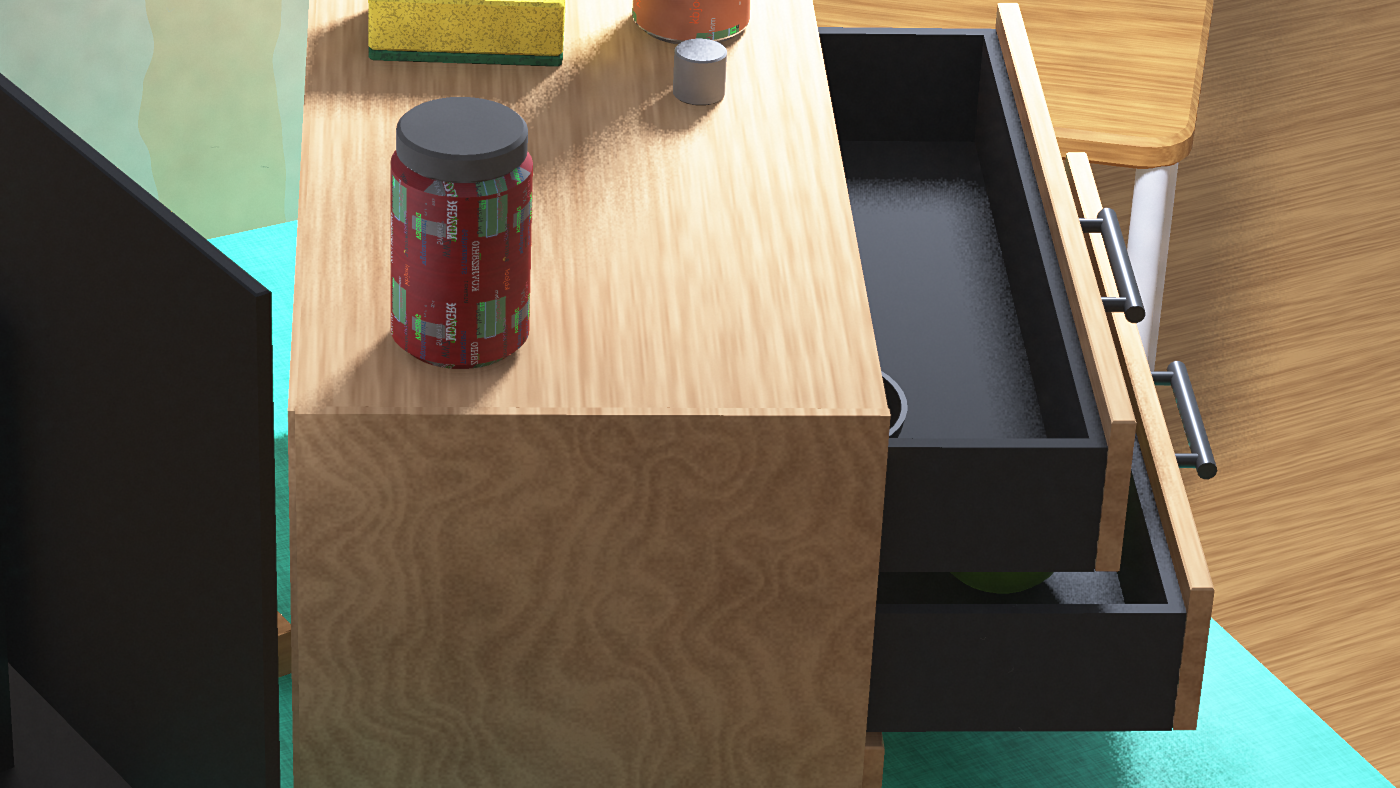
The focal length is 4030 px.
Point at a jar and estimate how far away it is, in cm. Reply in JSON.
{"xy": [460, 232], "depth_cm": 188.9}
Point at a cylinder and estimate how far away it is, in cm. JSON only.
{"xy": [699, 72], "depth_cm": 216.5}
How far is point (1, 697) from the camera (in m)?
2.10
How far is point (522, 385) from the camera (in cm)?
192.5
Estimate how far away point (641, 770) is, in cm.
201.7
